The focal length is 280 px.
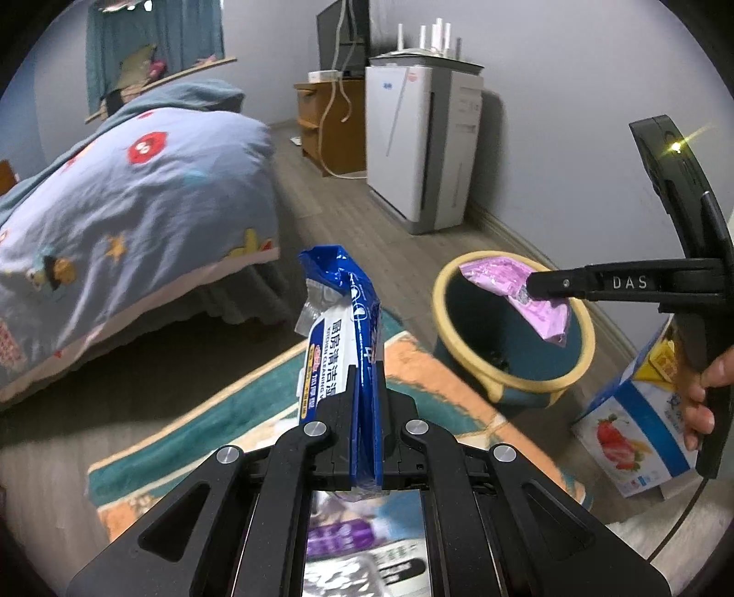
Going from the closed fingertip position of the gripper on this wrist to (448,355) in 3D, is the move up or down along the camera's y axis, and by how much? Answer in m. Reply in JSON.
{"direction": "down", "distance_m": 0.031}

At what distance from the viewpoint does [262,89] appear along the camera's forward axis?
200.6cm

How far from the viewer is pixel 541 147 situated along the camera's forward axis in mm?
607

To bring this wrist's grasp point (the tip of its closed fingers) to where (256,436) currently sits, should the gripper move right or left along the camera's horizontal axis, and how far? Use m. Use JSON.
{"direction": "left", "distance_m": 0.123}

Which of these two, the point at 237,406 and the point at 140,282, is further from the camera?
the point at 140,282

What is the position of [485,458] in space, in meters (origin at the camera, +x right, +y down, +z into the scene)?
(0.032, 0.041, 0.063)

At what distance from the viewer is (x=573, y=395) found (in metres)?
0.52

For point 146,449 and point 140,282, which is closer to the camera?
point 146,449

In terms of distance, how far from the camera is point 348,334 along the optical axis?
0.431ft

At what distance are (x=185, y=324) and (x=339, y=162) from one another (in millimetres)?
1043

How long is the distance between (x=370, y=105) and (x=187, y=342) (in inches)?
38.48

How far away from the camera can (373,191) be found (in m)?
1.12

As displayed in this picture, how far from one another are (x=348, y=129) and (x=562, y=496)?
1410 mm

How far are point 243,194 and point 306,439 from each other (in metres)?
0.37

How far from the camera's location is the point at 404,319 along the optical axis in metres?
0.69

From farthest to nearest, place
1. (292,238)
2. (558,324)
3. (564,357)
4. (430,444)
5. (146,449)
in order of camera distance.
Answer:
1. (292,238)
2. (564,357)
3. (146,449)
4. (558,324)
5. (430,444)

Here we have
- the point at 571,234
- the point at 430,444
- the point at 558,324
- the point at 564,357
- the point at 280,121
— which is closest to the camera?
the point at 430,444

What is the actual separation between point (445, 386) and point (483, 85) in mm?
935

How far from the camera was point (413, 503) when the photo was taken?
204 mm

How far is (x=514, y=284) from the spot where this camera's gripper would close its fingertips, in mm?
143

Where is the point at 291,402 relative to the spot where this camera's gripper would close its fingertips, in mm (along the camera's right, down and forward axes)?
(-88, 79, 171)

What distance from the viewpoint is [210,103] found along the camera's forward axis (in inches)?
16.44

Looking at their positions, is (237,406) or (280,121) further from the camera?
(280,121)

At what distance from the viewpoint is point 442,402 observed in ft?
0.98

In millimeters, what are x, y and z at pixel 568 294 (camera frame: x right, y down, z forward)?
(129, -6, 149)

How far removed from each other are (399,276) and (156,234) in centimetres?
62.2

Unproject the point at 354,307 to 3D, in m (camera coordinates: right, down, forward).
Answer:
(-0.006, 0.002, 0.135)
